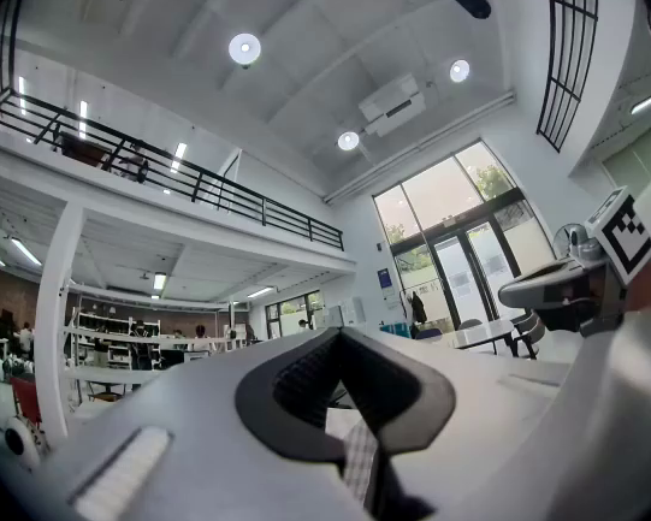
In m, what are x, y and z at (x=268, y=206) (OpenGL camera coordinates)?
(-1.239, 1.157, -3.742)

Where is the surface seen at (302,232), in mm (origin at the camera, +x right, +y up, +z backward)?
(-570, 680, -4418)

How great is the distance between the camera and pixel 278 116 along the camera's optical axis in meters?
3.892

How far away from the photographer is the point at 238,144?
340.8 cm

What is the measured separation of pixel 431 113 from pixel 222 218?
615.9 cm

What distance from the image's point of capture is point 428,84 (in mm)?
3081

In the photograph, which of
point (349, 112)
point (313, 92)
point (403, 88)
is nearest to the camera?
point (403, 88)

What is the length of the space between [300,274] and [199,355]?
11.129 ft

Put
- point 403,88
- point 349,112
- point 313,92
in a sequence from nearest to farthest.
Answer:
point 403,88 → point 313,92 → point 349,112

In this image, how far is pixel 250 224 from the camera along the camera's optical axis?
278.5 centimetres

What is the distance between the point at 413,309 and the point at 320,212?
3757 mm

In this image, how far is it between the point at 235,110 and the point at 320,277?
209.60 inches

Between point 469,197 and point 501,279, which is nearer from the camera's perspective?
point 501,279

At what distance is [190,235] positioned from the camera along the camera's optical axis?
206.5cm

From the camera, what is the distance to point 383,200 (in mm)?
5214

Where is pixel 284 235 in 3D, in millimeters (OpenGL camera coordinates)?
(-765, 464, -3313)

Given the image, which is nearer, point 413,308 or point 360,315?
point 413,308

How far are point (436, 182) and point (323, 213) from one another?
3.509 metres

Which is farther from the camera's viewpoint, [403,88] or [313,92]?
[313,92]

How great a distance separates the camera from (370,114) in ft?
11.412

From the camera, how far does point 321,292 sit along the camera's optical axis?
19.204ft

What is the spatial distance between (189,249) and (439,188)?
19.177 ft

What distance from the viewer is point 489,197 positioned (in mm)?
3334
